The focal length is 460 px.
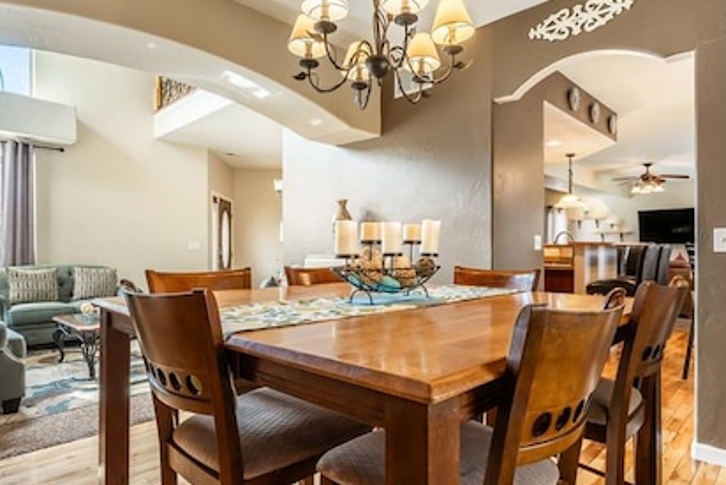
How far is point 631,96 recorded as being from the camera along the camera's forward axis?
4.48m

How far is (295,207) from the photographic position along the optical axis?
4.87 m

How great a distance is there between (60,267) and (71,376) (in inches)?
91.1

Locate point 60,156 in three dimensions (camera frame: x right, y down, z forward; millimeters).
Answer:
(-3837, -1115, 6270)

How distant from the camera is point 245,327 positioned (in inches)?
45.6

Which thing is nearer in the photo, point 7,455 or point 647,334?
point 647,334

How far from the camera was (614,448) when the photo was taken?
119 centimetres

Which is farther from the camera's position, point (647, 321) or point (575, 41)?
point (575, 41)

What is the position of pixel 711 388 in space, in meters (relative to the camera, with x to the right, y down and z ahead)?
(1.72, 0.72, 2.16)

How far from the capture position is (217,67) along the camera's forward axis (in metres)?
3.14

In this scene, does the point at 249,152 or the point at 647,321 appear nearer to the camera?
the point at 647,321

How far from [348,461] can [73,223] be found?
6.49m

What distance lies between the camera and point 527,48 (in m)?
2.95

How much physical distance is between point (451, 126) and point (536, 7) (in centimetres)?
95

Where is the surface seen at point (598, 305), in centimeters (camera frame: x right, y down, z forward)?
(85, 23, 160)

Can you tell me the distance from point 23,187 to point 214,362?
6.23m

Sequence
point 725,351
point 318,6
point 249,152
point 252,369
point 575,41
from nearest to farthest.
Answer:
point 252,369, point 318,6, point 725,351, point 575,41, point 249,152

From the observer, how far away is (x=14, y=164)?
5.88 meters

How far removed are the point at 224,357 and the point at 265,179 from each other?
8.20 m

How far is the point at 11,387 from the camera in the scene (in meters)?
3.05

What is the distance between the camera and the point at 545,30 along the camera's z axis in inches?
112

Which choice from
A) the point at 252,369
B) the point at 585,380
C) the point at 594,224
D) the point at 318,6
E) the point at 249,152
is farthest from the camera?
the point at 594,224

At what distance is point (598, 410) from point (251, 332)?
105cm
